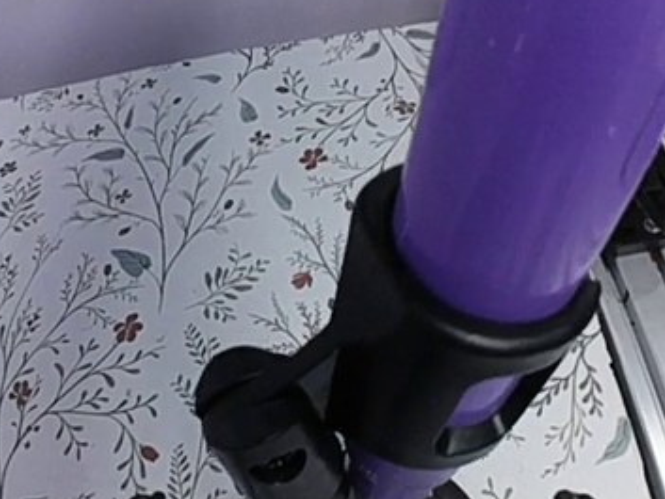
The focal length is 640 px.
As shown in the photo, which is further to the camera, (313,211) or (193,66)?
(193,66)

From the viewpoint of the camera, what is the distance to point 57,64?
0.568 meters

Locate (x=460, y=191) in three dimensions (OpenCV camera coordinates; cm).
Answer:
(1.6, -0.7, 8.1)

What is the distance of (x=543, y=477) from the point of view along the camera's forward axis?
0.271 metres

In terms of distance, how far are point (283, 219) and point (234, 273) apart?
48 mm

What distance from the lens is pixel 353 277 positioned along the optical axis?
0.342 feet

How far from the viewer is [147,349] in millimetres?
344

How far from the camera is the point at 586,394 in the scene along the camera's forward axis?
29.2cm

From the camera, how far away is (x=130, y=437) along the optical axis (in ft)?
1.025

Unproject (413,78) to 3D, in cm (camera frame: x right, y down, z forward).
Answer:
(6.0, -12.7, 46.1)

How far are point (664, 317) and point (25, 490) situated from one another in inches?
13.77

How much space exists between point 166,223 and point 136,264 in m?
0.035

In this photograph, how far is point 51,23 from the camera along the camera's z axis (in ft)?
1.746

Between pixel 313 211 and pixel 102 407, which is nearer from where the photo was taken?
pixel 102 407

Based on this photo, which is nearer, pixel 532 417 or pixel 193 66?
pixel 532 417

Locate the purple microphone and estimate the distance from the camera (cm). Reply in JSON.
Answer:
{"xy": [590, 46], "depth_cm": 6.0}

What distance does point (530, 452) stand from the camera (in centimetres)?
28.0

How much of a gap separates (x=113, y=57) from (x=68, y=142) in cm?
13.6
